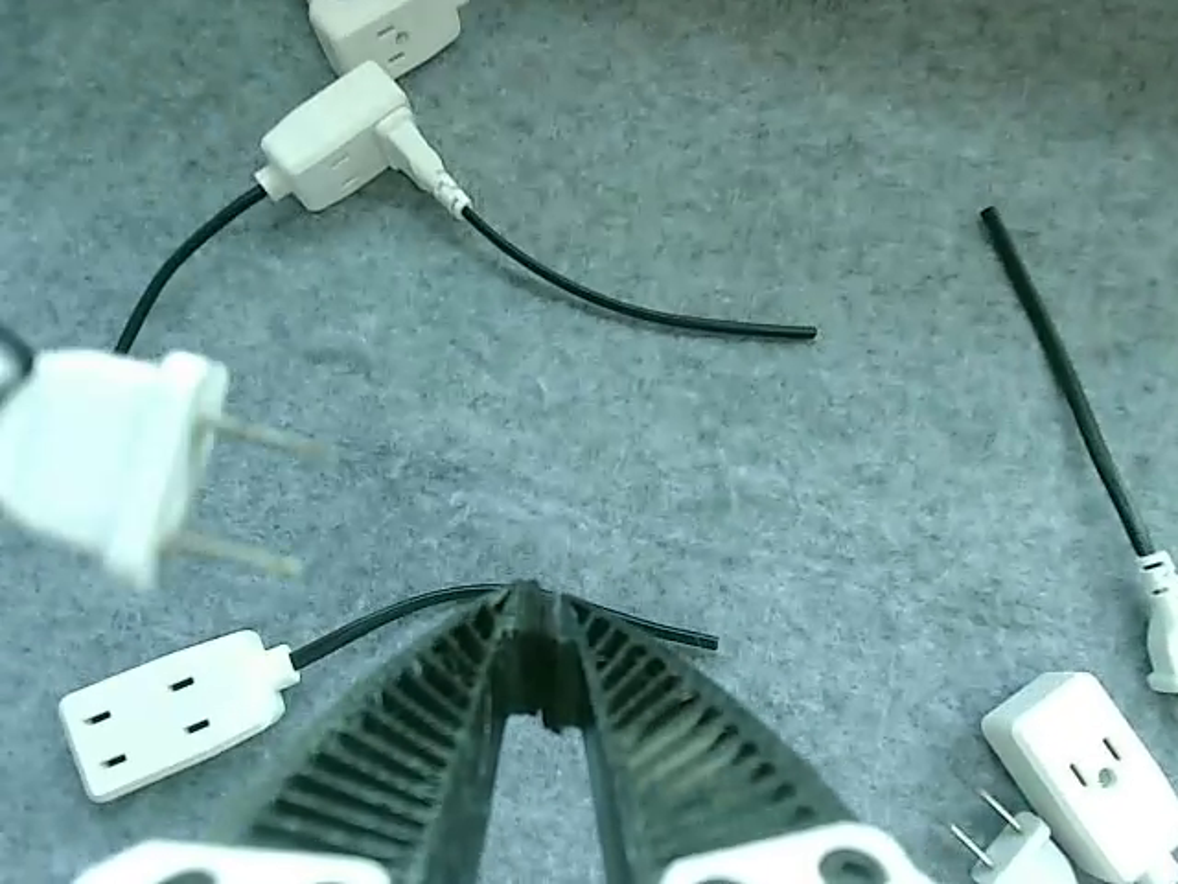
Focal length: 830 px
Prompt: Width across the flat white outlet strip at (172, 715), please.
Response: roughly 0.030 m

Prompt: What's the distance between the white cube outlet at (1086, 746) and the flat white outlet strip at (172, 715)?
Response: roughly 0.243 m

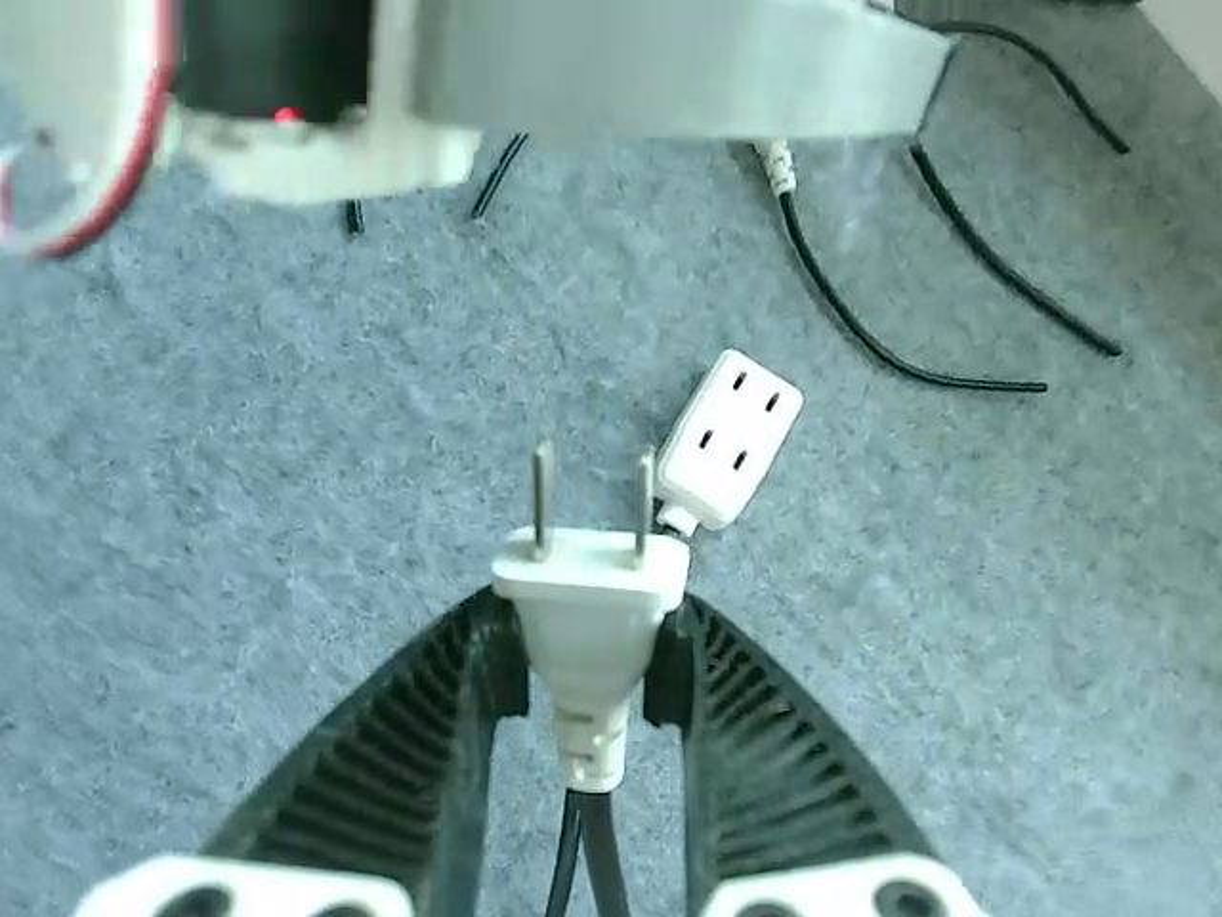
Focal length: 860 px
Prompt: Width across the white outlet socket at (736, 432), please.
Response: roughly 0.031 m

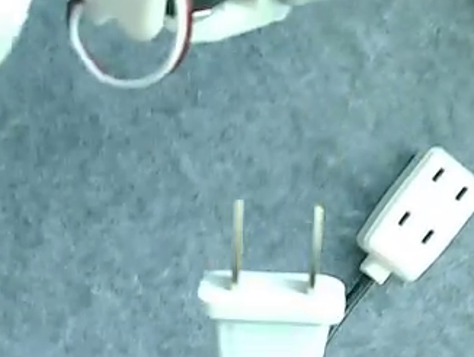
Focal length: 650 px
Prompt: Width across the small white outlet socket at (422, 210), please.
Response: roughly 0.032 m

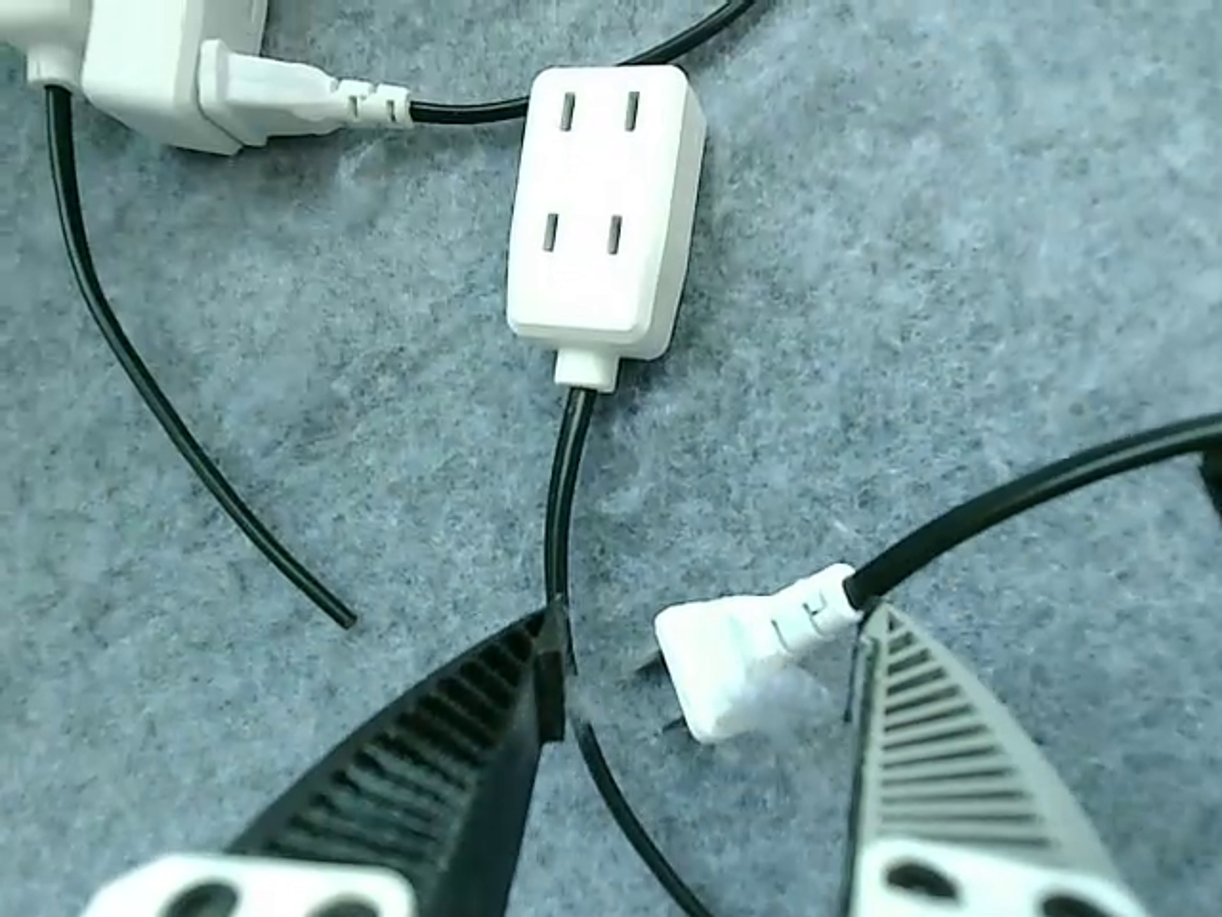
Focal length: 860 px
Prompt: Width across the white outlet block at (602, 201), please.
Response: roughly 0.036 m

